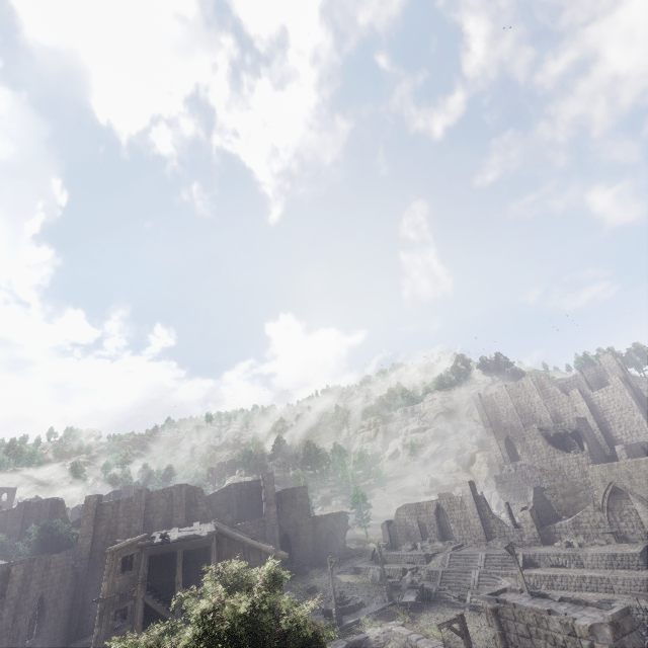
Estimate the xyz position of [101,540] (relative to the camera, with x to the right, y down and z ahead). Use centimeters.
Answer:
(-2362, 2298, 3444)

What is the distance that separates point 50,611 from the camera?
28.4 metres

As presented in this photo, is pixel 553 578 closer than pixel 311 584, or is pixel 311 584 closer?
pixel 553 578

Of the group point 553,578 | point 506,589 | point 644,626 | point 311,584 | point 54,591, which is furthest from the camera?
point 311,584

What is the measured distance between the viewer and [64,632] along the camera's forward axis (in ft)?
97.9

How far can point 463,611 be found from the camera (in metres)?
27.4

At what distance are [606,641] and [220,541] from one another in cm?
2405

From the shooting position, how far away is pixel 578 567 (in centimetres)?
2617

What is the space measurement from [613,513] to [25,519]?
259 feet

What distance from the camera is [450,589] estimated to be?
101 ft

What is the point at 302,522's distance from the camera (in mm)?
48969

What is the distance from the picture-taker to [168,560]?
2438 cm

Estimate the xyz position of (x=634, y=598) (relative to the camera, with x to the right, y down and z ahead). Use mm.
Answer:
(20788, 18414, 21703)

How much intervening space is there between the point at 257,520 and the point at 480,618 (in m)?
22.9

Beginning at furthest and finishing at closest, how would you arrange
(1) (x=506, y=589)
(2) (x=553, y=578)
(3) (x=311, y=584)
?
(3) (x=311, y=584) → (2) (x=553, y=578) → (1) (x=506, y=589)

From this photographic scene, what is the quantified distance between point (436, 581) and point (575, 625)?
2437 cm

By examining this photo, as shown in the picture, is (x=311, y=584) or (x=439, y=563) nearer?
(x=439, y=563)

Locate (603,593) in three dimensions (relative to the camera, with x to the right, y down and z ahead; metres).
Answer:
(20.14, 19.41, 23.31)

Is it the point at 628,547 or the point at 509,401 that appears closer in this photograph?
the point at 628,547

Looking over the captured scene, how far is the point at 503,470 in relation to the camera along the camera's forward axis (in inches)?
2066

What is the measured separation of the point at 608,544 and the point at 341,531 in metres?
33.7

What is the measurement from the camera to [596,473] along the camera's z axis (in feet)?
94.9

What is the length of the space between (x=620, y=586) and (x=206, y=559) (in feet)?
98.7
